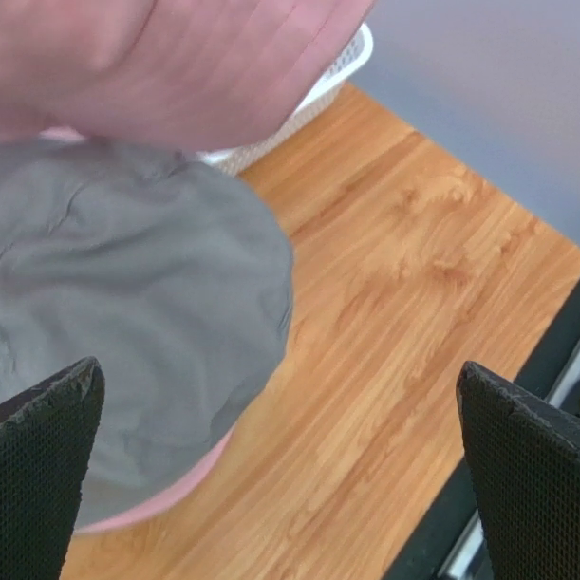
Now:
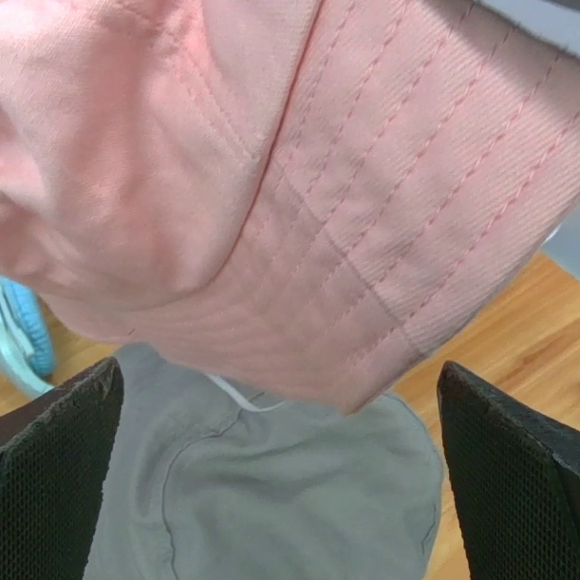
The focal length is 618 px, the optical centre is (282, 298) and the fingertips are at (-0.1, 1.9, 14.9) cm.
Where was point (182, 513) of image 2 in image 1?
[17, 316]
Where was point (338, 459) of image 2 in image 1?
[185, 248]
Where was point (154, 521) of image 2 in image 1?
out of view
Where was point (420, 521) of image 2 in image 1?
[275, 304]
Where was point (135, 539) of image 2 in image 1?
out of view
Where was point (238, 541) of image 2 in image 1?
[87, 340]
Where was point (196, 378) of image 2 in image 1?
[11, 175]
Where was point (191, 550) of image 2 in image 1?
[34, 354]
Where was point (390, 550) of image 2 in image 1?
[248, 333]
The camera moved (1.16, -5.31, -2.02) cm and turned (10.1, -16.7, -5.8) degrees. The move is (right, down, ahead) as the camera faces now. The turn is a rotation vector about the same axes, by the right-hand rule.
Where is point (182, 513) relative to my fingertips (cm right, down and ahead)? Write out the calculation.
In image 1: (17, 316)
Lens distortion: small
Without the rotation = (17, 316) rotated by (-10.1, 16.7, 5.8) degrees = (203, 405)
Parallax in y = 405 - 513 = -108 px
Pixels from centre = 405 - 298 = 107 px
Depth = (focal length × move down - pixels from centre × move ahead) / parallax = (618 × (-5.31) - 107 × (-2.02)) / (-108) = (-3281.58 - (-216.14)) / (-108) = -3065.44 / (-108) = 28.4 cm
Right of the camera = (x - centre x) × depth / focal length = (182 - 282) × 28.4 / 618 = -4.6 cm
Down from the camera = (y - centre y) × depth / focal length = (513 - 298) × 28.4 / 618 = 9.9 cm
Offset = (right, down, depth) - fingertips = (-4.6, 9.9, 28.4) - (-0.1, 1.9, 14.9) = (-4.5, 8.0, 13.5) cm
Between the fingers? no
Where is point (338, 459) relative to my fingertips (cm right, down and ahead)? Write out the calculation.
In image 1: (185, 248)
Lens distortion: small
Without the rotation = (185, 248) rotated by (-10.1, 16.7, 5.8) degrees = (367, 357)
Parallax in y = 357 - 459 = -102 px
Pixels from centre = 357 - 298 = 59 px
Depth = (focal length × move down - pixels from centre × move ahead) / parallax = (618 × (-5.31) - 59 × (-2.02)) / (-102) = (-3281.58 - (-119.18)) / (-102) = -3162.4 / (-102) = 31.0 cm
Right of the camera = (x - centre x) × depth / focal length = (338 - 282) × 31.0 / 618 = 2.8 cm
Down from the camera = (y - centre y) × depth / focal length = (459 - 298) × 31.0 / 618 = 8.1 cm
Offset = (right, down, depth) - fingertips = (2.8, 8.1, 31.0) - (-0.1, 1.9, 14.9) = (2.9, 6.2, 16.1) cm
Between the fingers? no
